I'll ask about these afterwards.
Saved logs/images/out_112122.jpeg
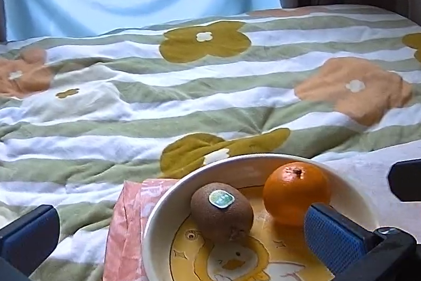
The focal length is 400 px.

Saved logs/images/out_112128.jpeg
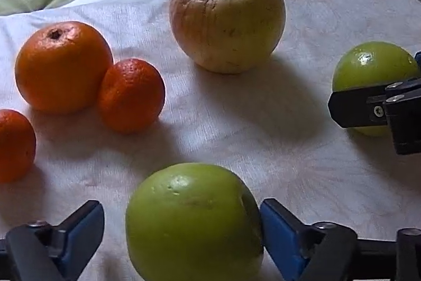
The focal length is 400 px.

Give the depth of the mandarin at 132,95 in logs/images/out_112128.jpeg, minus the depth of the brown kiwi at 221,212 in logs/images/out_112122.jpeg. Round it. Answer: -12 cm
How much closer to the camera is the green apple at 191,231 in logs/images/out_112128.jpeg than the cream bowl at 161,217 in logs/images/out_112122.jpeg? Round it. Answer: 22 cm
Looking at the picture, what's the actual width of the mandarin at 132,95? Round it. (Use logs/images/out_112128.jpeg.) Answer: approximately 3 cm
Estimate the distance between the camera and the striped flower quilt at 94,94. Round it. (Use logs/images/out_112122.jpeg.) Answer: approximately 98 cm
